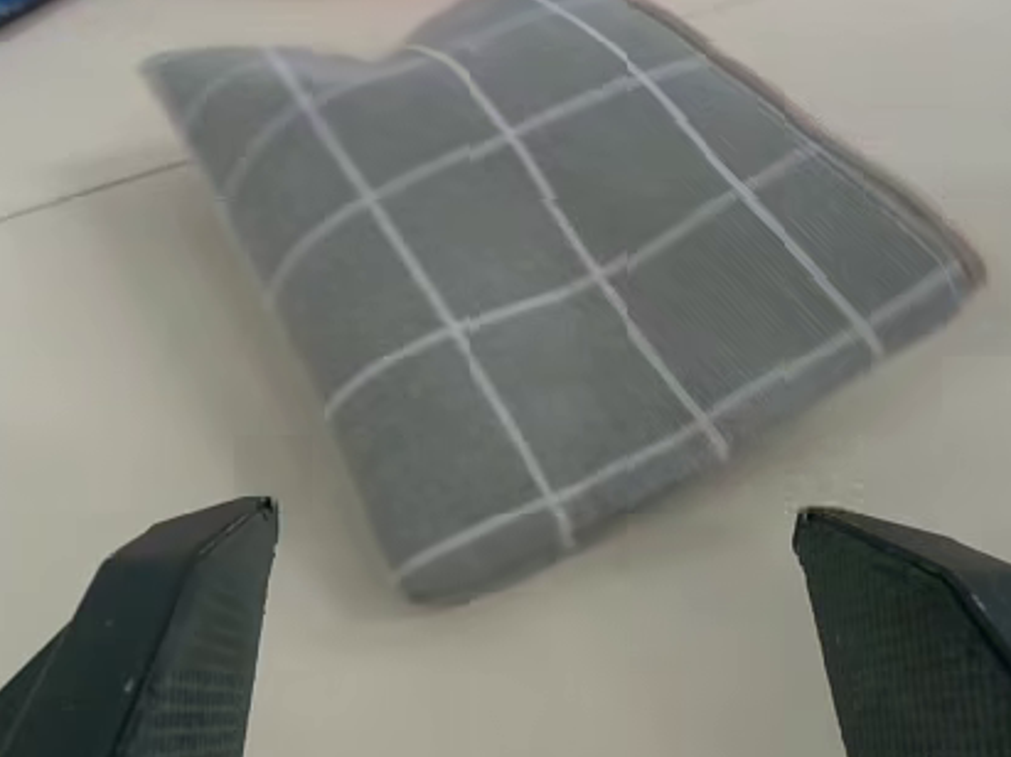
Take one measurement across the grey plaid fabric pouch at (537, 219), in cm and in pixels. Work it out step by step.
Physical size ≈ 12.9 cm
Edge pixels: (293, 340), (780, 100)
Apparent size = √((780 - 293)² + (340 - 100)²) = 543 px
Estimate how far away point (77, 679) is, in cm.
6.5
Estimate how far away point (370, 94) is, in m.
0.230
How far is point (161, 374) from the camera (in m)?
0.235
